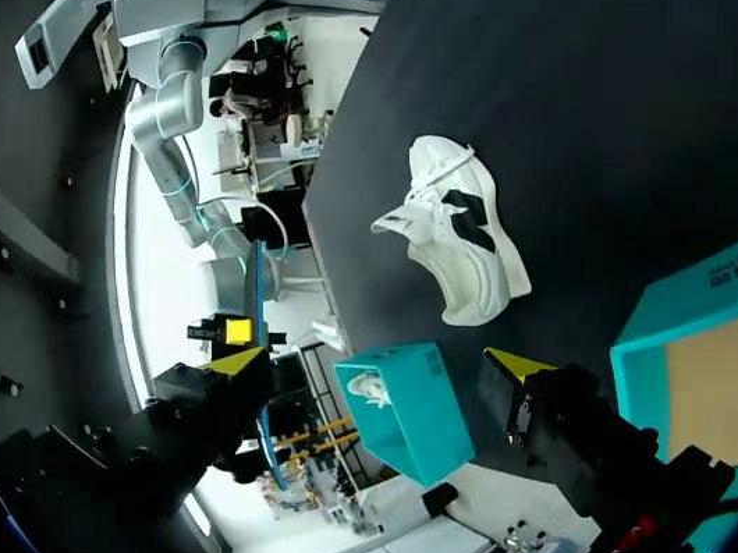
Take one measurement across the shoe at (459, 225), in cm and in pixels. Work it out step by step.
True size ~ 14.2 cm
Edge pixels: (412, 260), (495, 199)
Size in the image = sqrt((495 - 412)**2 + (260 - 199)**2) = 103 px
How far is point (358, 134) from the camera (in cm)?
69.7
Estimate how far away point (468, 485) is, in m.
1.78
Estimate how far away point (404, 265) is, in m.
0.63
